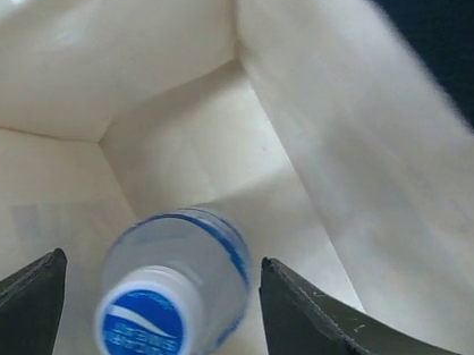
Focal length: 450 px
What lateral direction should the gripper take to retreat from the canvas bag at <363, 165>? Left.
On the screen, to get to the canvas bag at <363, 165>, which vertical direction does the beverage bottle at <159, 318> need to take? Up.
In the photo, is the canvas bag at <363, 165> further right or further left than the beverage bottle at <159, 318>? Right.
